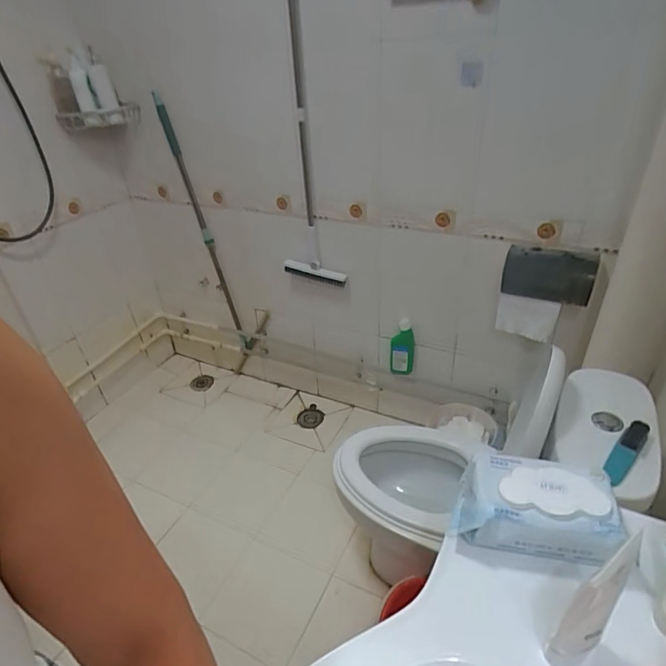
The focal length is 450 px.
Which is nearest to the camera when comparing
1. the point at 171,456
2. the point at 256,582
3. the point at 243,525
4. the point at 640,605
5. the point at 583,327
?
the point at 640,605

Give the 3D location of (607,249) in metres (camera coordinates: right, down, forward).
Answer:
(0.773, -0.234, 1.298)

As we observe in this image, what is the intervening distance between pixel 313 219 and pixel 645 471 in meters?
1.286

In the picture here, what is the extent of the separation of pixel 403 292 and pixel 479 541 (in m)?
1.318

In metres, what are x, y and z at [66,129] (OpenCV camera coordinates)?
(-1.053, -0.803, 1.776)

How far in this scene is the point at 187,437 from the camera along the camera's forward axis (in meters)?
2.139

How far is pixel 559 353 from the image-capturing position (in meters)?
0.921

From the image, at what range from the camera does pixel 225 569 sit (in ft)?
5.098

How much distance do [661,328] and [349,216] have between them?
1.024 metres

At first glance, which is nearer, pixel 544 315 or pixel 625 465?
pixel 625 465

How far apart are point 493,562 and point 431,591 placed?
0.287 feet

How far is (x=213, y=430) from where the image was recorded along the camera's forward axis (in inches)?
84.43

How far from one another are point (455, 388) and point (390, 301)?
17.12 inches

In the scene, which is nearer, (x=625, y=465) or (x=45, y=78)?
(x=625, y=465)

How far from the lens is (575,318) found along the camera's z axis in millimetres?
1346

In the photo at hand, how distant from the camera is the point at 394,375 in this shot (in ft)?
6.285

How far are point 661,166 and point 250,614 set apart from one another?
1.717 metres

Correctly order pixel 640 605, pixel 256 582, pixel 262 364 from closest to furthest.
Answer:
pixel 640 605, pixel 256 582, pixel 262 364

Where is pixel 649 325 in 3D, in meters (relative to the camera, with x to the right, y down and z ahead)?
(0.897, -0.021, 1.304)

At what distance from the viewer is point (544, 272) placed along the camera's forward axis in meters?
1.369

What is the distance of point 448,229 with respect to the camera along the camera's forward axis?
1498 mm

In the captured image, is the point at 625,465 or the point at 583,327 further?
the point at 583,327

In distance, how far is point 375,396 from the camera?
2.023m
